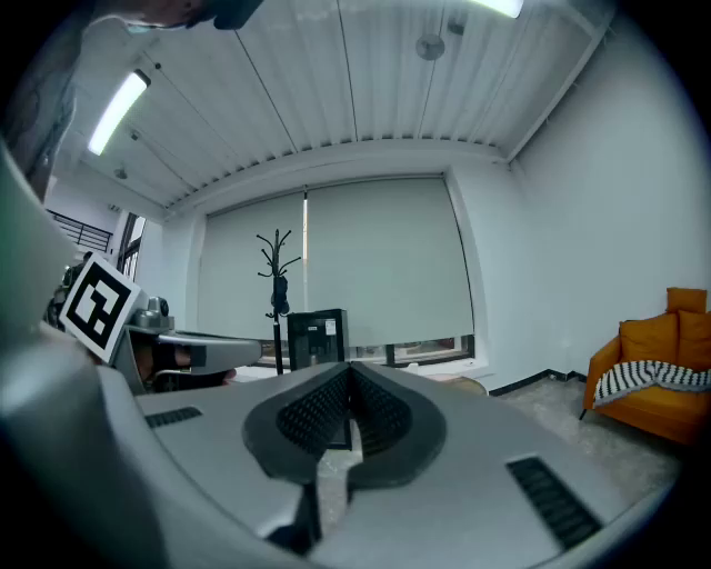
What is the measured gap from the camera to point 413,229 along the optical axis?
1783 millimetres

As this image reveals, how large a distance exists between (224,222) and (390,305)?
262.0 cm

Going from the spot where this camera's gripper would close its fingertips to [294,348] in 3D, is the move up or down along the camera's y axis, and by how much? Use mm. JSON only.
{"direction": "down", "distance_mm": 437}

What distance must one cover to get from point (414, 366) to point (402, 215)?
63.15 inches

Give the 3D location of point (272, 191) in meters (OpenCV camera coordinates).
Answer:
(-1.162, -1.253, 2.072)

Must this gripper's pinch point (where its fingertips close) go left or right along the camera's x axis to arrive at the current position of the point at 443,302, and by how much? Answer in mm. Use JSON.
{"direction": "right", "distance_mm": 912}

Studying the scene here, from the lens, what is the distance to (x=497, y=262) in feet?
4.74

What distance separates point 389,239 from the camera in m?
1.79

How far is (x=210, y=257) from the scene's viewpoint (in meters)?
2.03

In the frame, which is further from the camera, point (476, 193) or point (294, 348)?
point (476, 193)

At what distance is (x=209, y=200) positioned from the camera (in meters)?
1.98

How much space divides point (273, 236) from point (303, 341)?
4.730 ft

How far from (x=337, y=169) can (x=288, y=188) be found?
0.73 meters

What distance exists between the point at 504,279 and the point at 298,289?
7.231 feet

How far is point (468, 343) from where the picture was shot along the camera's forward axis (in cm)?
161.6

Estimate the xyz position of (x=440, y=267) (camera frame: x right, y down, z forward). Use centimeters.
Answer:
(90.0, -14.5, 167.8)

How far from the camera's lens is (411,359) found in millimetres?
1676

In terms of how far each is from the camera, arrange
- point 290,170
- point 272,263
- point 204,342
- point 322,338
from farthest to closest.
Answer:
point 290,170
point 272,263
point 322,338
point 204,342

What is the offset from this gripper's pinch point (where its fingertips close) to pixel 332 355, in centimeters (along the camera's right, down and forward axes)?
(-15.2, 46.3, 100.5)

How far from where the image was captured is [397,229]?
1.80m

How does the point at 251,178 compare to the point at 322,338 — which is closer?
the point at 322,338

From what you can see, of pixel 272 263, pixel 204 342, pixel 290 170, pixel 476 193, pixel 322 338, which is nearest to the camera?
pixel 204 342

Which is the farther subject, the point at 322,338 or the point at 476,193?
the point at 476,193

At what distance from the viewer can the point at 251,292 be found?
1856mm

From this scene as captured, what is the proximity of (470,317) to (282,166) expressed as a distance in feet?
9.31

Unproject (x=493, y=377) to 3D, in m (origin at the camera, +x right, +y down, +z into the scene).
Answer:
(1.361, 0.950, 1.254)

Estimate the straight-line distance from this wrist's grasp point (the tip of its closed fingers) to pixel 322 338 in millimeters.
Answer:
1110
